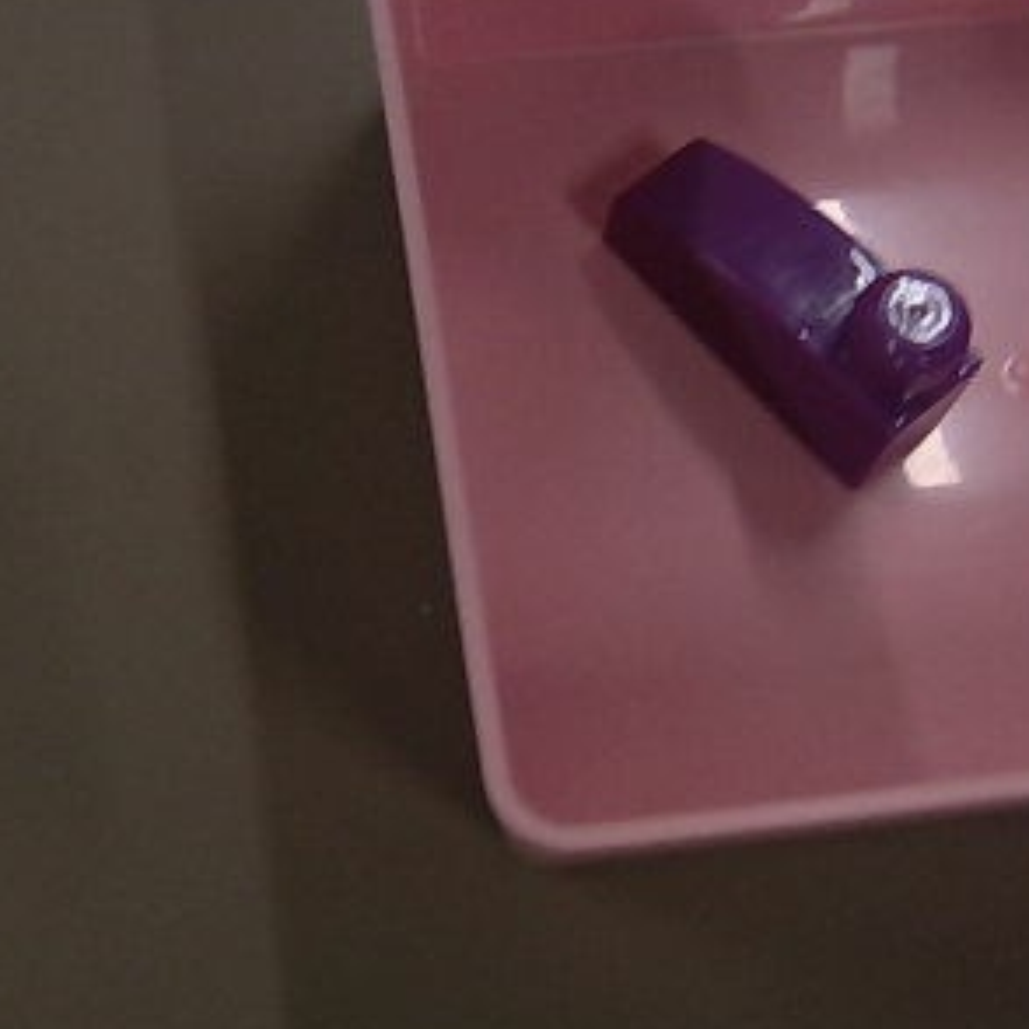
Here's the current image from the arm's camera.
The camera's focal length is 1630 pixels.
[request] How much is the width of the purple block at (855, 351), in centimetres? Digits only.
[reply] 4.2
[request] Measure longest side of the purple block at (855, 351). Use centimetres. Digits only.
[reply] 9.5
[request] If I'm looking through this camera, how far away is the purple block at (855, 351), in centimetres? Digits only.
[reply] 37.0
